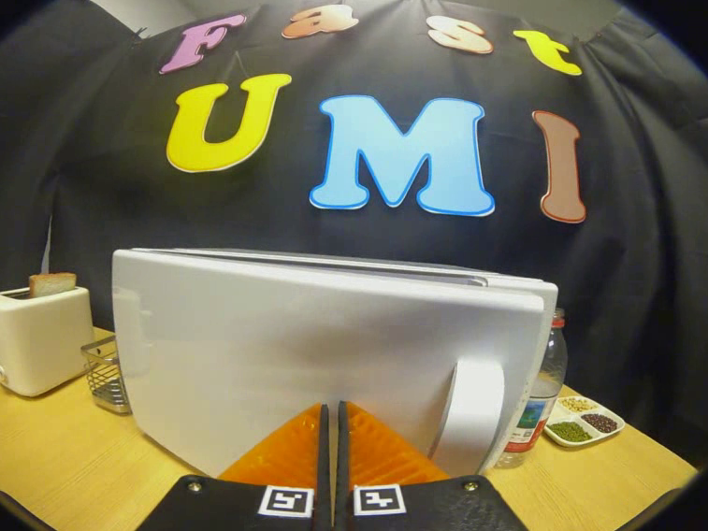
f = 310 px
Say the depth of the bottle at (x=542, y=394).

23.0 centimeters

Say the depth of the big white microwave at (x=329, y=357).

13.7 centimeters

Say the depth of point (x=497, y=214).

53.2 centimeters

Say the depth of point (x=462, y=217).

53.4 centimeters

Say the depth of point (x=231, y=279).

15.4 centimeters

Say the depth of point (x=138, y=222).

57.9 centimeters

